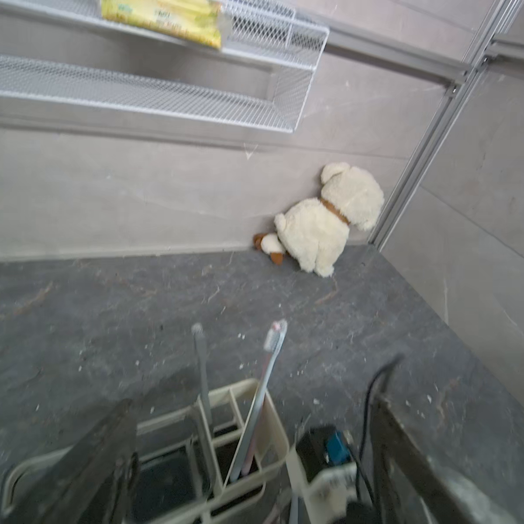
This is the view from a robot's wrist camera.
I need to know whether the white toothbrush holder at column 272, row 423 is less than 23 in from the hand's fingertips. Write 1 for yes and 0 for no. 1
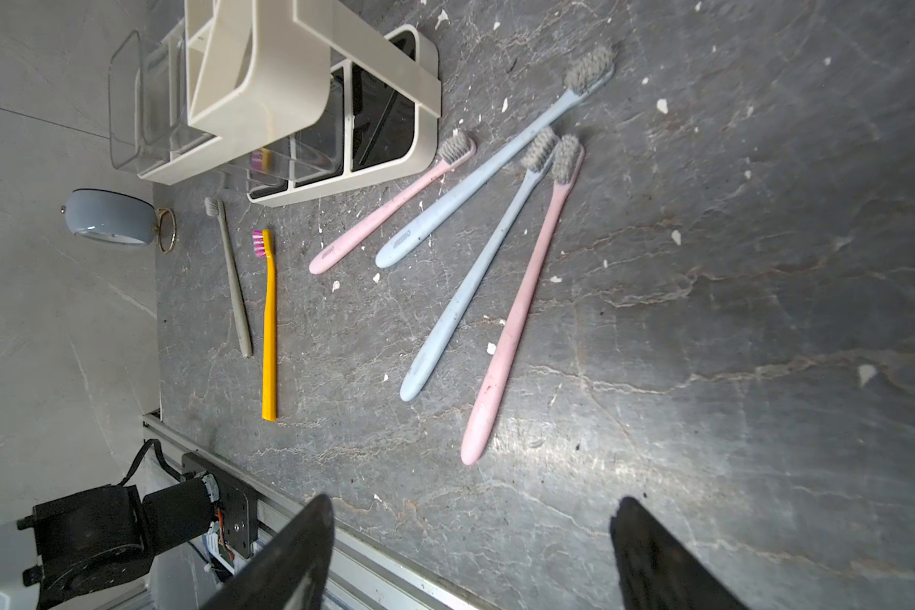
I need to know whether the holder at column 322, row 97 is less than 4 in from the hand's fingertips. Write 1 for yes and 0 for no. 0
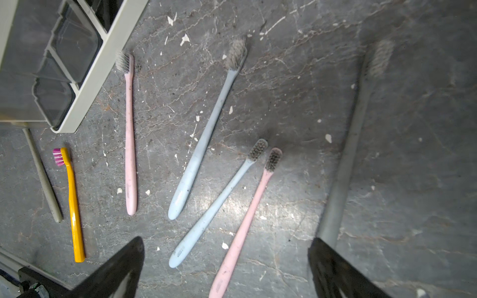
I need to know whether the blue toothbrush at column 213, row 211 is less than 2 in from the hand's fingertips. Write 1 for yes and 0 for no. 0
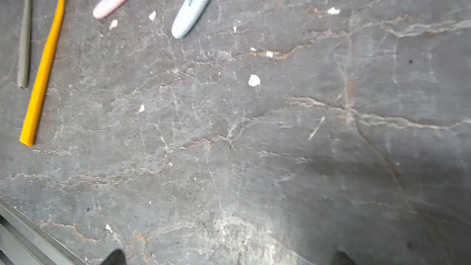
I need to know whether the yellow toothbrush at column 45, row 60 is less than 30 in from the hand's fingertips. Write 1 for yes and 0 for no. 1
